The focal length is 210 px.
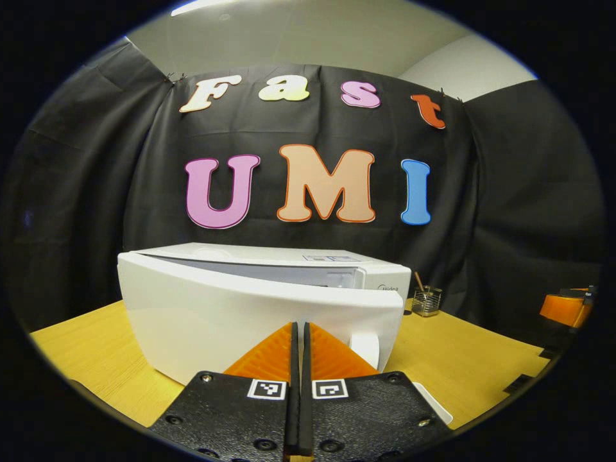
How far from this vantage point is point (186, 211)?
679 mm

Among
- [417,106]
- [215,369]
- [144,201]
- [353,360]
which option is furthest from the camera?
[417,106]

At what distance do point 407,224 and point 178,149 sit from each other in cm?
99.6

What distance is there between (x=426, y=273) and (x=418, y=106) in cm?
90.3

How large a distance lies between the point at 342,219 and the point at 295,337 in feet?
1.942

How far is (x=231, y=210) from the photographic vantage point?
26.54 inches

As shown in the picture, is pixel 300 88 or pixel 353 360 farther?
pixel 300 88

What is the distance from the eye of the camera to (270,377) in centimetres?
7.1

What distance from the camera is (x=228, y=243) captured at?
0.676m

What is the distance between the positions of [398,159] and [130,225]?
112.6 centimetres

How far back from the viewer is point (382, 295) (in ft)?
0.493

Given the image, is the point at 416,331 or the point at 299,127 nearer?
the point at 416,331

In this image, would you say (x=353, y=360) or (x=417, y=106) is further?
(x=417, y=106)

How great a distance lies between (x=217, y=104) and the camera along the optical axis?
0.701 meters

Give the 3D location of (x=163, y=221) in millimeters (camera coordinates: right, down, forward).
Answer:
(-565, -48, 664)

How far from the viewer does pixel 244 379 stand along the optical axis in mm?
62

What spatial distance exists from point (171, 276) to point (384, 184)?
72.8 cm

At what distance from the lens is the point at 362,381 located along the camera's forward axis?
0.062 meters

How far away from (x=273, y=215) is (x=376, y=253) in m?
0.391

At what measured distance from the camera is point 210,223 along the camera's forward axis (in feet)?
2.216

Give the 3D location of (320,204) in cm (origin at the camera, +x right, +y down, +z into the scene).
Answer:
(4.2, -10.0, 67.1)

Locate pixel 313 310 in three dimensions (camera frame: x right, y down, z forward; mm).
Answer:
(4, 66, 140)

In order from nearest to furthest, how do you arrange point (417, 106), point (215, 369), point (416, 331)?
1. point (215, 369)
2. point (416, 331)
3. point (417, 106)
